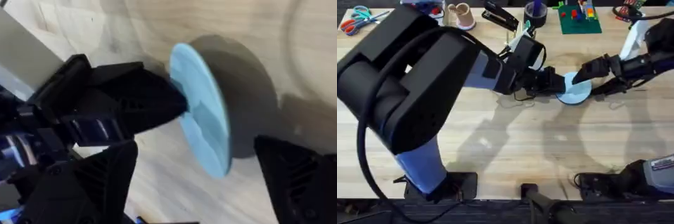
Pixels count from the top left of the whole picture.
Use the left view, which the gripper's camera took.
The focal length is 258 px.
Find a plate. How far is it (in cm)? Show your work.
Pixel: (204, 116)
Endpoints: (185, 44), (218, 177)
Span in the image = √((218 - 185)² + (177 - 44)²) = 137 px
True span ≈ 10.7 cm
Depth = focal length · true span / span in the image = 258 · 10.7 / 137 = 20.2 cm
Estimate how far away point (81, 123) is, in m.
0.214
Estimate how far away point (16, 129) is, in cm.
24.6
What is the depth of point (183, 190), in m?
0.339
